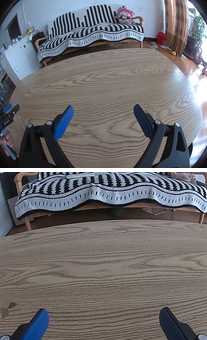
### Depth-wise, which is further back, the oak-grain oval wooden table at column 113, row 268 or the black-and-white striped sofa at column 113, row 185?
The black-and-white striped sofa.

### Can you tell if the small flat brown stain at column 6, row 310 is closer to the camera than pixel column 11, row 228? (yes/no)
Yes.

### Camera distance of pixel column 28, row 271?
Roughly 275 mm.

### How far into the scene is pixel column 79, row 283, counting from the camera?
Roughly 246 mm.

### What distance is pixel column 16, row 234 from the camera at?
Roughly 416 mm.

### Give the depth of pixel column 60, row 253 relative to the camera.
Roughly 316 mm.

